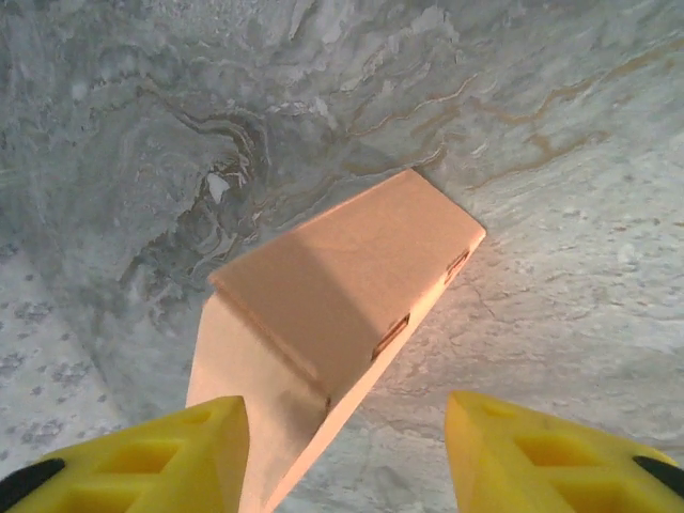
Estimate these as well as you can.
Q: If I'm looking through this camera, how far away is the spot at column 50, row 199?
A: Roughly 19.0 in.
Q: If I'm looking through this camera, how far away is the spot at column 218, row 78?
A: Roughly 8.9 in.
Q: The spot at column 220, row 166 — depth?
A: Roughly 10.0 in.
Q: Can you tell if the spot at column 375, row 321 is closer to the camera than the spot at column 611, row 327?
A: Yes.
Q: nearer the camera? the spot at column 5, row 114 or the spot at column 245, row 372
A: The spot at column 245, row 372.
